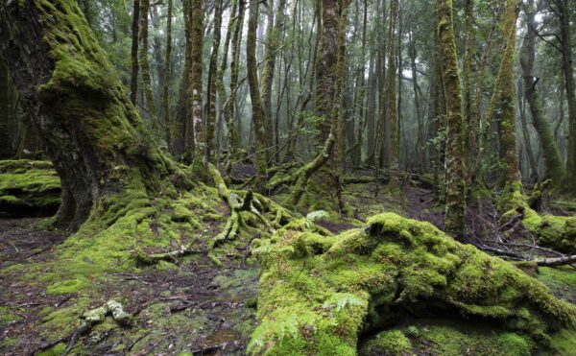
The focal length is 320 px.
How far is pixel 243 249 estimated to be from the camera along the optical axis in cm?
616

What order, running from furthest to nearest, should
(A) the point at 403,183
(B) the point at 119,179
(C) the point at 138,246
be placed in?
(A) the point at 403,183 → (B) the point at 119,179 → (C) the point at 138,246

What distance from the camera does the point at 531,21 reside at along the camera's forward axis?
18.1 m

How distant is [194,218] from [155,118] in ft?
18.9

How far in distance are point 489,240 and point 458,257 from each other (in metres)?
4.94

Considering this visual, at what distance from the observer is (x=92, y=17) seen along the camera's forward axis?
13086mm

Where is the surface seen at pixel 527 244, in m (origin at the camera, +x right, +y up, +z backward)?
(5.24, -1.45, -7.01)

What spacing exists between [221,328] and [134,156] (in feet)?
15.3

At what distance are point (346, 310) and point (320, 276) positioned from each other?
1.68 ft

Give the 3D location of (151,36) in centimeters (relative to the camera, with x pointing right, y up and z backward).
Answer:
(-1047, 1080, -2453)

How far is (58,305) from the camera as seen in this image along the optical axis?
351cm

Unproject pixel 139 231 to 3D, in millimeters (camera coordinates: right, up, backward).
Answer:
(-2627, -952, -5680)

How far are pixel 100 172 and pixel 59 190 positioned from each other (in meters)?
2.81

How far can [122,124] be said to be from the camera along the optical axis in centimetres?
665

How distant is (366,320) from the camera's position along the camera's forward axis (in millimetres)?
2695

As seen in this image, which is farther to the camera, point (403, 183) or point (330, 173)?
point (403, 183)

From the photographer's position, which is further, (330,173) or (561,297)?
(330,173)

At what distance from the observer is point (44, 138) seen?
640cm

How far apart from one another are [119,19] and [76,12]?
415 inches

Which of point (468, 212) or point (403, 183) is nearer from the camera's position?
point (468, 212)

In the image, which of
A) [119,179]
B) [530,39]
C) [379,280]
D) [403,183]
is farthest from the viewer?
[530,39]

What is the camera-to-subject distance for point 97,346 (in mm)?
2854

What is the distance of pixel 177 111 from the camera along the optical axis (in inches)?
576
